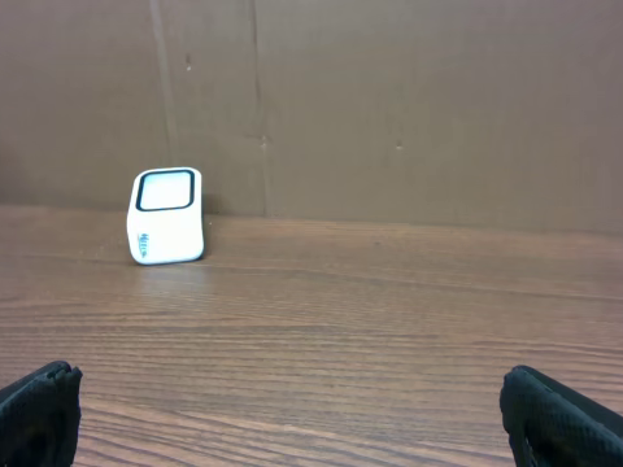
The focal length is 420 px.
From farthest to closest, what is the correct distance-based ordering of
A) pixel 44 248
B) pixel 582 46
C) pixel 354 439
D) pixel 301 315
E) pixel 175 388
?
pixel 44 248 > pixel 582 46 > pixel 301 315 > pixel 175 388 > pixel 354 439

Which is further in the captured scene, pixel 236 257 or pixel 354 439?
pixel 236 257

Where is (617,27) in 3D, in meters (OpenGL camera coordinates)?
(0.350, 0.236, -0.485)

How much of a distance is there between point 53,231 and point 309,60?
1.474ft

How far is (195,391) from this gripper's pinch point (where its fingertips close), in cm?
27.4

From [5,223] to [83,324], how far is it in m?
0.365

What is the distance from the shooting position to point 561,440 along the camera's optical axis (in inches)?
3.00

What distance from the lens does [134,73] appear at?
0.602 m

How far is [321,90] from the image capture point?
0.567 m

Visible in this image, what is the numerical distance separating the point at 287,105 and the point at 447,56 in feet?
0.706

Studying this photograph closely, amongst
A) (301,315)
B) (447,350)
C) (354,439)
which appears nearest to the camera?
(354,439)

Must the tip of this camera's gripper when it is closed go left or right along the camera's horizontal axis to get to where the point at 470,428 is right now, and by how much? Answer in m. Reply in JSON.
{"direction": "right", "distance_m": 0.117}

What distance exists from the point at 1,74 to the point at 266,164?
1.450 ft

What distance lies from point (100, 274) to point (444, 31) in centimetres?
51.4

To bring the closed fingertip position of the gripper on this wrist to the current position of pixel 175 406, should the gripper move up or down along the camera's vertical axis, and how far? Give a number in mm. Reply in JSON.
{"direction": "down", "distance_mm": 100}

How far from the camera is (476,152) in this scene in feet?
1.860

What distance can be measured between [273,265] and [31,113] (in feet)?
1.585

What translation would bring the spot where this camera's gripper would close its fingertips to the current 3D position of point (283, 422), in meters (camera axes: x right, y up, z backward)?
(-0.018, -0.104, -0.214)

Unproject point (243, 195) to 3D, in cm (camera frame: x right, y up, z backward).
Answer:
(-10.6, 6.0, -65.2)

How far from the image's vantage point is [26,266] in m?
0.524

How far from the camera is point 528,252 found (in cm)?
54.3

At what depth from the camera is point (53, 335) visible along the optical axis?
40.0 cm

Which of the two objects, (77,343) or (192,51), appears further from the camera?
(192,51)

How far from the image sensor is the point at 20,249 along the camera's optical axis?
56.5 cm

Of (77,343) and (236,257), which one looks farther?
(236,257)

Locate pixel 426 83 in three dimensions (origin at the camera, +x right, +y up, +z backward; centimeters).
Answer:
(14.7, 19.3, -54.2)

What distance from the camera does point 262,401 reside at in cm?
32.7
